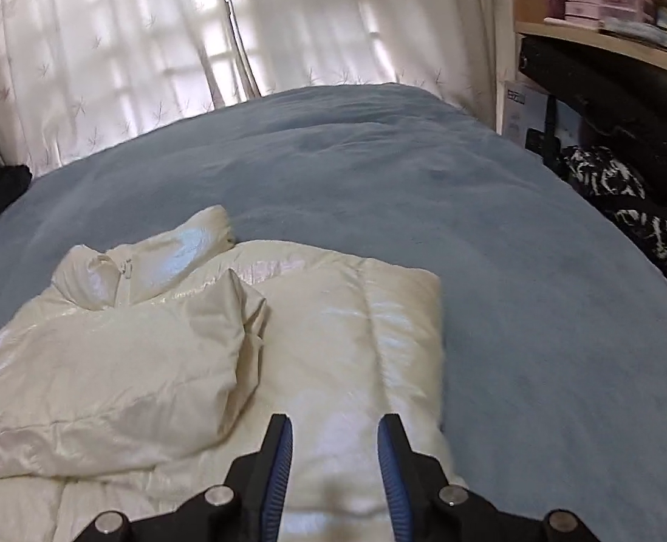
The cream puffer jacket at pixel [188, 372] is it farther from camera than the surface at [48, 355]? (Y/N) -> N.
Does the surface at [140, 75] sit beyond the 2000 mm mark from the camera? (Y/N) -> N.
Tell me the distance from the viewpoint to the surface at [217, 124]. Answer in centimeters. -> 94.2 cm.
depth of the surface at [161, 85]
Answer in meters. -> 1.094 m.
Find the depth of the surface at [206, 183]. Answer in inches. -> 24.1 in.
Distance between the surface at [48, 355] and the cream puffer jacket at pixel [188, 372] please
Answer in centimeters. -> 17.2 cm.
